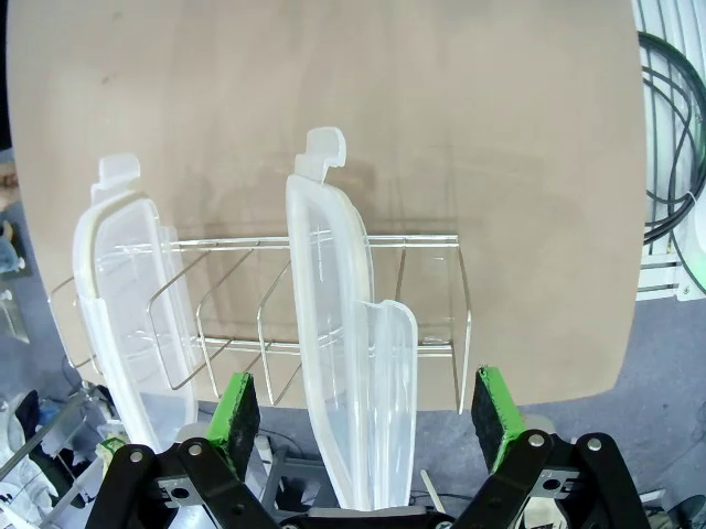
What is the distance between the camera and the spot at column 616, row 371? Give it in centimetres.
~29.3 centimetres
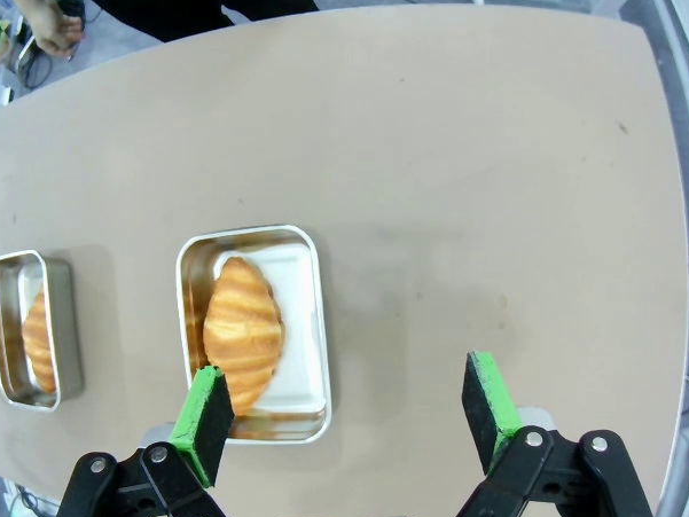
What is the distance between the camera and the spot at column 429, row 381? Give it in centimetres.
~36.9 centimetres
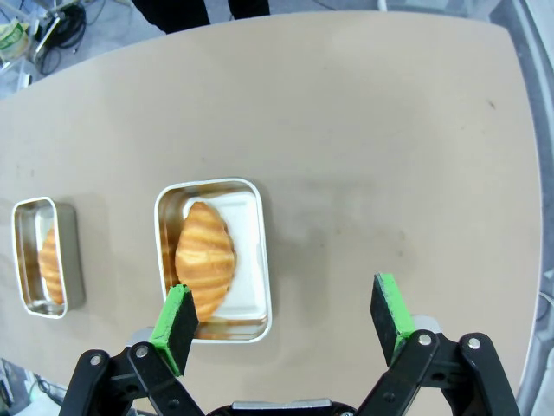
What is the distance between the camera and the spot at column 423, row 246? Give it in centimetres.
~35.9 centimetres
